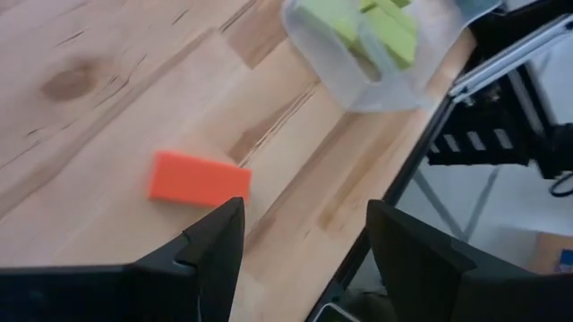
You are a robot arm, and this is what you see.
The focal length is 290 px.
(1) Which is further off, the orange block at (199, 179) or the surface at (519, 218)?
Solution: The surface at (519, 218) is farther.
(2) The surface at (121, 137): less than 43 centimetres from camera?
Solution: yep
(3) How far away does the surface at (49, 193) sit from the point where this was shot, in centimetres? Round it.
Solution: It's 17 centimetres away.
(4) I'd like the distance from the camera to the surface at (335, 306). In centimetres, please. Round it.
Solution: 25 centimetres or so.
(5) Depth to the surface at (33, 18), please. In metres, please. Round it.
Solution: Roughly 0.17 metres from the viewpoint.
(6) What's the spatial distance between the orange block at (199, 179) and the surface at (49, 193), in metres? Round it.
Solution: About 0.09 metres.
